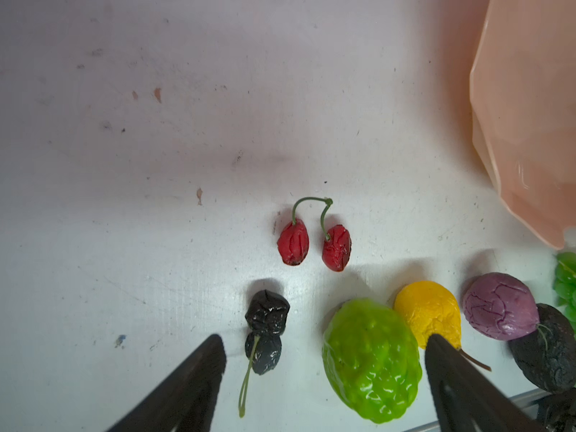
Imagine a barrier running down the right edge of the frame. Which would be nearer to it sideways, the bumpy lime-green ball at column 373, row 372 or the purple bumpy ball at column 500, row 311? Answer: the purple bumpy ball
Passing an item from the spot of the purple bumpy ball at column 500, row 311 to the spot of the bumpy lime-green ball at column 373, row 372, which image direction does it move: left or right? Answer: left
